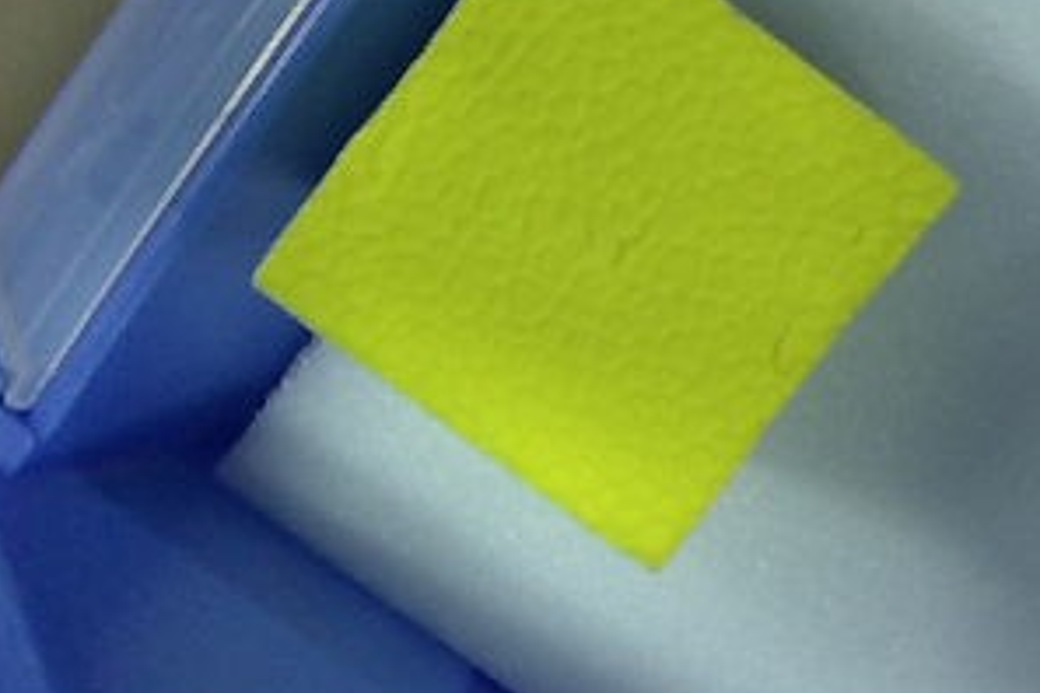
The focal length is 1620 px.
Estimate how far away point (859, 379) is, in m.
0.257
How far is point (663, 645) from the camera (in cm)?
26.2
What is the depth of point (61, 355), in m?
0.221
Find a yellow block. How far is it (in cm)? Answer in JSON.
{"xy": [597, 250], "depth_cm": 19.1}
